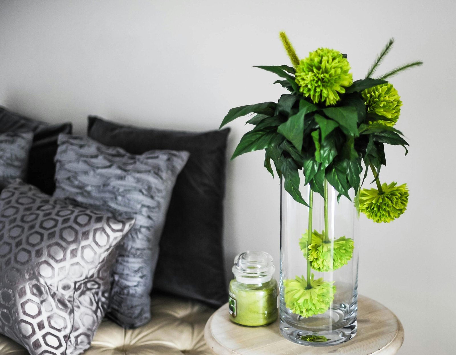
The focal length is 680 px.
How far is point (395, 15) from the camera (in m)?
1.397
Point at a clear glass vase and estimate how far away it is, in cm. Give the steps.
Location: (318, 268)
Edges: (318, 346), (325, 180)
Span in pixels = sqrt((325 - 318)^2 + (346 - 180)^2) = 166 px
Physical span ≈ 28.3 cm
Depth = focal length * physical span / span in pixels = 680 * 28.3 / 166 = 115.9 cm
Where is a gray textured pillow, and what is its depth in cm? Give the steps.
Location: (123, 200)
Edges: (106, 146), (149, 319)
Span in pixels = sqrt((149 - 106)^2 + (319 - 146)^2) = 178 px
Physical span ≈ 39.8 cm
Depth = focal length * physical span / span in pixels = 680 * 39.8 / 178 = 152.0 cm
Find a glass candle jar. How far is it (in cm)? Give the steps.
Location: (253, 290)
Edges: (253, 326), (254, 251)
Span in pixels = sqrt((254 - 253)^2 + (326 - 251)^2) = 75 px
Physical span ≈ 13.8 cm
Depth = focal length * physical span / span in pixels = 680 * 13.8 / 75 = 125.1 cm
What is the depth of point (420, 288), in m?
1.447
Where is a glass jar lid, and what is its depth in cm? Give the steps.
Location: (253, 267)
Edges: (232, 267), (274, 267)
Span in pixels = 274 - 232 = 42 px
Physical span ≈ 7.8 cm
Depth = focal length * physical span / span in pixels = 680 * 7.8 / 42 = 126.3 cm
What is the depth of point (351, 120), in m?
1.047
